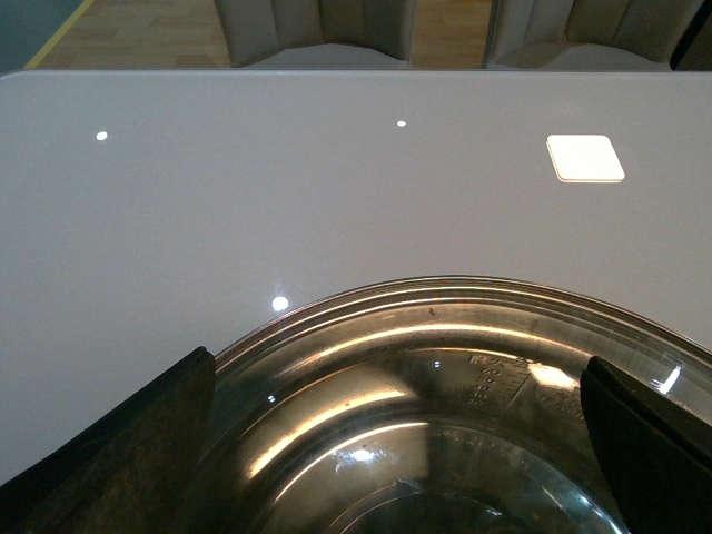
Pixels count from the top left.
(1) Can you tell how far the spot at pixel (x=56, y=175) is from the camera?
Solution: 42.9 cm
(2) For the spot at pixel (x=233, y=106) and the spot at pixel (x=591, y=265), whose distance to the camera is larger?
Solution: the spot at pixel (x=233, y=106)
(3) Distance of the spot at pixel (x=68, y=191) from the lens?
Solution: 41.4 cm
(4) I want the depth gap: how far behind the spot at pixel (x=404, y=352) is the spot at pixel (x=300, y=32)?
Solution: 95.1 cm
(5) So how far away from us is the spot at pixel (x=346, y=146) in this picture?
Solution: 44.0 cm
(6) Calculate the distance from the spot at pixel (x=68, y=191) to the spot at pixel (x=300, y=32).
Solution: 89.8 cm
